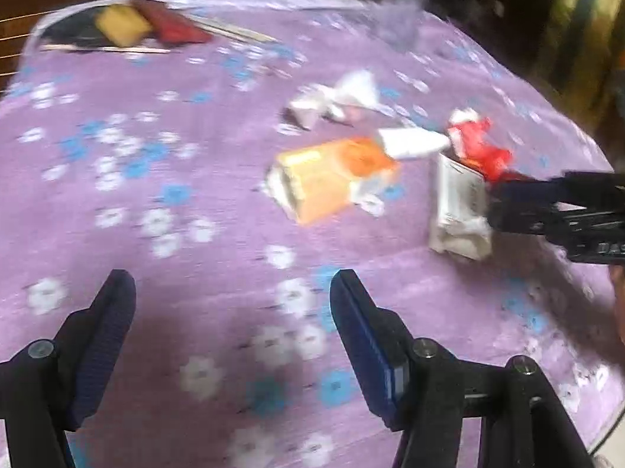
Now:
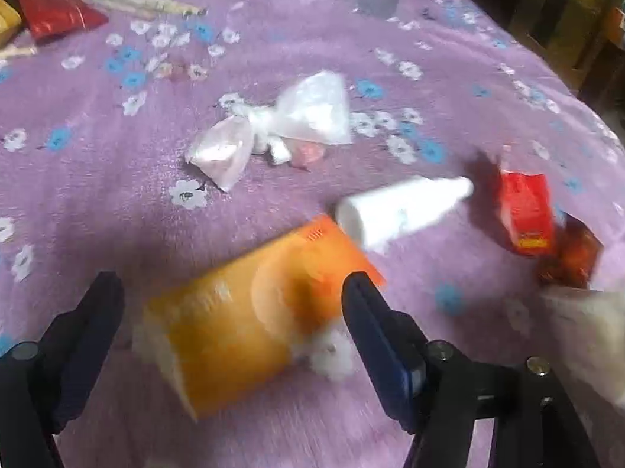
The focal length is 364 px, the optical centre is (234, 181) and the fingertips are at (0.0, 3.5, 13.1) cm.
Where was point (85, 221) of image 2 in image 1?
[228, 135]
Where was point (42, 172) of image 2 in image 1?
[191, 112]
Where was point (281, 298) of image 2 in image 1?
[345, 164]
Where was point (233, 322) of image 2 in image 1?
[322, 167]
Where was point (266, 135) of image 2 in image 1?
[330, 102]
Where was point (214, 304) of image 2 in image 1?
[312, 159]
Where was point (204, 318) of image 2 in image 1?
[308, 163]
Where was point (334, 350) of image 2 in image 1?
[372, 203]
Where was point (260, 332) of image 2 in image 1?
[336, 173]
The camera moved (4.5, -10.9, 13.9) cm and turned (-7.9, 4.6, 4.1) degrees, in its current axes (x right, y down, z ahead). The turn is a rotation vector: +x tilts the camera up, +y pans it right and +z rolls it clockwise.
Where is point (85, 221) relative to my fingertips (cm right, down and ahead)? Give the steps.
Match in image 1: (228, 135)
Lens distortion: small
Corrected for the turn = (228, 135) rotated by (7.9, -4.6, -4.1) degrees = (193, 84)
Parallax in y = 84 - 221 = -137 px
Pixels from centre = 84 - 181 = -97 px
Depth = (focal length × move down - pixels from centre × move ahead) / parallax = (364 × (-10.9) - (-97) × 13.9) / (-137) = (-3967.6 - (-1348.3)) / (-137) = -2619.3 / (-137) = 19.1 cm
Right of the camera ≈ -8.3 cm
Down from the camera ≈ 2.2 cm
Offset = (right, down, depth) - fingertips = (-8.3, 2.2, 19.1) - (0.0, 3.5, 13.1) = (-8.3, -1.3, 6.0) cm
Between the fingers? no
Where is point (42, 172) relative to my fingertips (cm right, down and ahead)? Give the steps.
Match in image 1: (191, 112)
Lens distortion: too large to triangulate
Estimated depth ≈ 20.9 cm
Right of the camera ≈ -12.2 cm
Down from the camera ≈ -0.5 cm
Offset = (right, down, depth) - fingertips = (-12.2, -0.5, 20.9) - (0.0, 3.5, 13.1) = (-12.2, -4.0, 7.8) cm
Between the fingers? no
